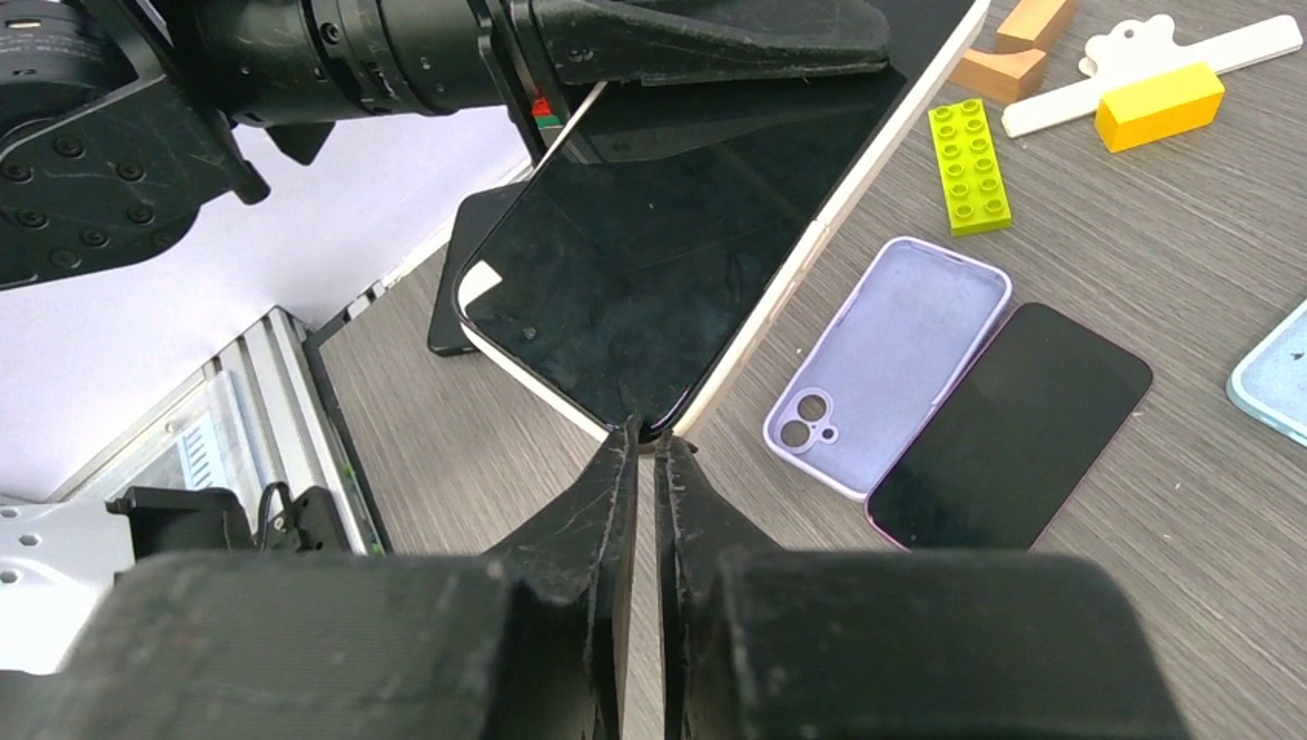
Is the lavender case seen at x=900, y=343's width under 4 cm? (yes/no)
No.
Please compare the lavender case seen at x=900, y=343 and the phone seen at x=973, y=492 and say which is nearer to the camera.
Pretty sure it's the phone.
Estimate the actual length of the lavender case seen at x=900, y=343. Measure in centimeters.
I make the lavender case seen at x=900, y=343 about 15.2 cm.
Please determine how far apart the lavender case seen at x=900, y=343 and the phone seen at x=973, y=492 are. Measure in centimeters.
I'd say 9.2 cm.
